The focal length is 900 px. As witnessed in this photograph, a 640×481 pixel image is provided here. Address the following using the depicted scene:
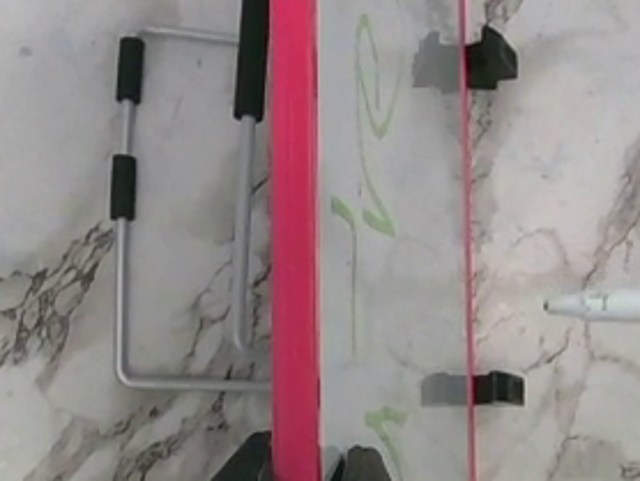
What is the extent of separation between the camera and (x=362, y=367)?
151mm

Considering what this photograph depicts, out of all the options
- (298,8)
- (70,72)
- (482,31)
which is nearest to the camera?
(298,8)

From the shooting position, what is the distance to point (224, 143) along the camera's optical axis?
39.7cm

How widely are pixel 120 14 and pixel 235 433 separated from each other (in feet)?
0.602

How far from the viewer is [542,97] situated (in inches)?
17.61

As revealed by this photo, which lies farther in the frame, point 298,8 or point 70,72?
point 70,72

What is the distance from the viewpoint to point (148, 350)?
370mm

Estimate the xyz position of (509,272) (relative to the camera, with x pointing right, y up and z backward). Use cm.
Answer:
(8.9, -1.6, -42.4)

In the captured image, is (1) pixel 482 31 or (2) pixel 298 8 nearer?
(2) pixel 298 8

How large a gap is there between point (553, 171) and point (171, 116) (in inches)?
7.22

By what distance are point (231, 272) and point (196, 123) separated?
66 millimetres

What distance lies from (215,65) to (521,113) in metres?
0.148

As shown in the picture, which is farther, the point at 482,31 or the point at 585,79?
the point at 585,79

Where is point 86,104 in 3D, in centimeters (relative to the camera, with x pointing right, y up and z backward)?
(-9.6, 5.5, -38.5)

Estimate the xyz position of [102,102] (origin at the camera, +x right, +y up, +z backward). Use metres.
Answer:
(-0.090, 0.056, -0.387)

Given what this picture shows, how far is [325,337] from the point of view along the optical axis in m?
0.129

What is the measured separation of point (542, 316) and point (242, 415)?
5.93 inches

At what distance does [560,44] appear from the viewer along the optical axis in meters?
0.456

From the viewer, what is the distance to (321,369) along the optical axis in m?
0.124

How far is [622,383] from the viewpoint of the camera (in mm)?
428

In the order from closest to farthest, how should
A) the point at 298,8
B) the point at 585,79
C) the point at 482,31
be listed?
the point at 298,8 < the point at 482,31 < the point at 585,79

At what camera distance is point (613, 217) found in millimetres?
445

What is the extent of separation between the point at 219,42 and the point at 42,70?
0.075 meters
